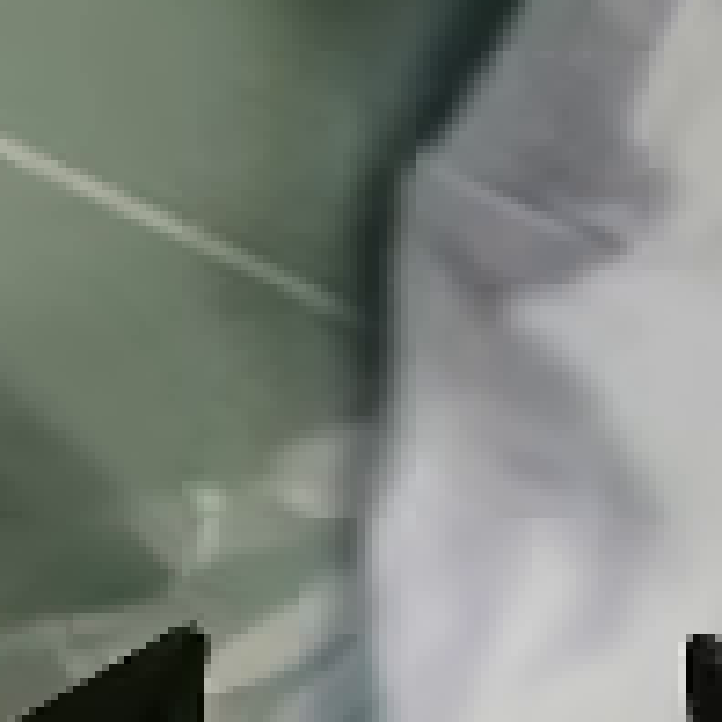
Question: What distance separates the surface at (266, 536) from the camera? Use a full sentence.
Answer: In camera coordinates, the surface at (266, 536) has a depth of 19.6 cm.

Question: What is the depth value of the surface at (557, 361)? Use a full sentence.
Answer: The image puts the surface at (557, 361) at a depth of 20.6 cm.

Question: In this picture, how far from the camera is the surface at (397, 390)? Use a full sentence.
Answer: From the viewpoint of this photo, the surface at (397, 390) is 19.5 cm away.

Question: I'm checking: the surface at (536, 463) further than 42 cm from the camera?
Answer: nope

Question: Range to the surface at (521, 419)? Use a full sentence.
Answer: The distance between the camera and the surface at (521, 419) comes out to 20.9 cm.

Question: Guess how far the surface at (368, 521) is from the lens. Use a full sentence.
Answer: Measured from the camera, the surface at (368, 521) is 20.5 cm away.

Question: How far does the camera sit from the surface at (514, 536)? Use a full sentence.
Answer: Along the camera's viewing axis, the surface at (514, 536) is 22.3 cm out.

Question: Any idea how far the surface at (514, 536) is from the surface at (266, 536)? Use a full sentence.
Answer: The distance from the surface at (514, 536) to the surface at (266, 536) is 4.1 cm.

